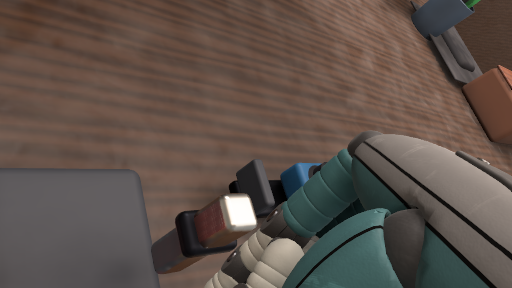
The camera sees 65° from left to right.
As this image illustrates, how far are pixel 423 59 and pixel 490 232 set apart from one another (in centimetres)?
92.1

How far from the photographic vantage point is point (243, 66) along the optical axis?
18.53 inches

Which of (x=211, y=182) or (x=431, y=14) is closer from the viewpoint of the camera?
(x=211, y=182)

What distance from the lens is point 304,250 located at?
0.137 m

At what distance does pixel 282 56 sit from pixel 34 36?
30.2 centimetres

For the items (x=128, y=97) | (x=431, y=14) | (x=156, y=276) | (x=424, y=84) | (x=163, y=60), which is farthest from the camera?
(x=431, y=14)

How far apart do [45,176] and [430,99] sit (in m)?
0.741

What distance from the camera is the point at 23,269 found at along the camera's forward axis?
0.204 m

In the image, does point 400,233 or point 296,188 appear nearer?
point 400,233

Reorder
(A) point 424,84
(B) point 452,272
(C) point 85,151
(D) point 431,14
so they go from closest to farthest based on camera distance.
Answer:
(B) point 452,272 < (C) point 85,151 < (A) point 424,84 < (D) point 431,14

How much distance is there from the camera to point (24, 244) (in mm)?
210

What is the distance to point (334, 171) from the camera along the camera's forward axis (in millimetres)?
123

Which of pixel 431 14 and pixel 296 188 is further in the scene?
pixel 431 14

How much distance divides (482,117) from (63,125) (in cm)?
89.0

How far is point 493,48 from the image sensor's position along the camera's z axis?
185.5 cm

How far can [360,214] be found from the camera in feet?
0.271

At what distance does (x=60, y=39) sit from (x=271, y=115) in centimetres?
22.4

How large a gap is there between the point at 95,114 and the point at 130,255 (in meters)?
0.129

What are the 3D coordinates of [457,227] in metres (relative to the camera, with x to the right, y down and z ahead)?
(0.033, 0.014, 0.066)

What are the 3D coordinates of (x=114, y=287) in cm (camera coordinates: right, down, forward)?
(-7.9, 8.0, 22.7)

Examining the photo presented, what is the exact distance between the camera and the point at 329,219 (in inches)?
5.05

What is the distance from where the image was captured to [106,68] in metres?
0.348

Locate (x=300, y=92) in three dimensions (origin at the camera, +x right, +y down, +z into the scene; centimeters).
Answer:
(5.7, -6.6, 51.9)
